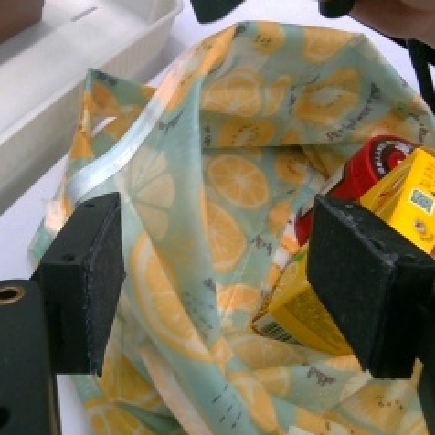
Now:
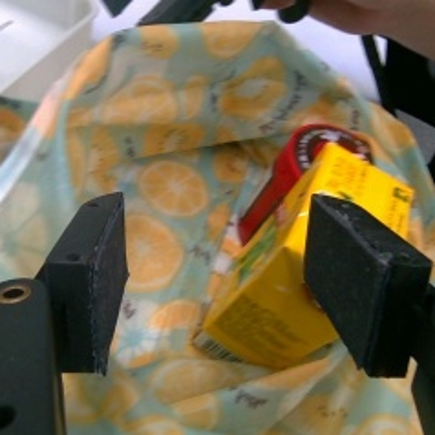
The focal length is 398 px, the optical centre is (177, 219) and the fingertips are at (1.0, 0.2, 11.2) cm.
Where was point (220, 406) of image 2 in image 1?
[291, 379]
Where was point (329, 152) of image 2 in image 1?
[419, 157]
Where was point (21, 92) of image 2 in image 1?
[110, 72]
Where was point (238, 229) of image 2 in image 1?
[295, 227]
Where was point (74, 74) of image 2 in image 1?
[204, 54]
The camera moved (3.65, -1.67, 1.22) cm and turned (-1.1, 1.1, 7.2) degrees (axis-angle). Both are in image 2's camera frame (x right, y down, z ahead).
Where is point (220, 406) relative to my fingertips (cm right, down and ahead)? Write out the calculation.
Same point in image 1: (291, 379)
Lens distortion: small
With the camera's turn undone = (291, 379) rotated by (1.1, -1.1, -7.2) degrees = (300, 355)
Disparity in x = 300 - 220 = 80 px
Pixels from centre = 300 - 177 = 123 px
Depth = (focal length · move right - pixels from centre · move ahead) / disparity = (398 · 3.65 - 123 · 1.22) / 80 = (1452.7 - 150.06) / 80 = 1302.64 / 80 = 16.3 cm
Right of the camera = (x - centre x) · depth / focal length = (220 - 177) · 16.3 / 398 = 1.8 cm
Down from the camera = (y - centre y) · depth / focal length = (406 - 219) · 16.3 / 398 = 7.7 cm
From the fingertips = (right, down, depth) - fingertips = (1.8, 7.7, 16.3) - (1.0, 0.2, 11.2) = (0.8, 7.5, 5.1) cm
Between the fingers? no
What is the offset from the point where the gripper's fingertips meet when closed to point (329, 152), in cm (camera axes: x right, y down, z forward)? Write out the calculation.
Same point in image 1: (419, 157)
Lens distortion: small
With the camera's turn undone = (419, 157) rotated by (1.1, -1.1, -7.2) degrees = (400, 121)
Disparity in x = 400 - 329 = 71 px
Pixels from centre = 400 - 177 = 223 px
Depth = (focal length · move right - pixels from centre · move ahead) / disparity = (398 · 3.65 - 223 · 1.22) / 71 = (1452.7 - 272.06) / 71 = 1180.64 / 71 = 16.6 cm
Right of the camera = (x - centre x) · depth / focal length = (329 - 177) · 16.6 / 398 = 6.3 cm
Down from the camera = (y - centre y) · depth / focal length = (152 - 219) · 16.6 / 398 = -2.8 cm
From the fingertips = (right, down, depth) - fingertips = (6.3, -2.8, 16.6) - (1.0, 0.2, 11.2) = (5.3, -3.0, 5.4) cm
Between the fingers? no
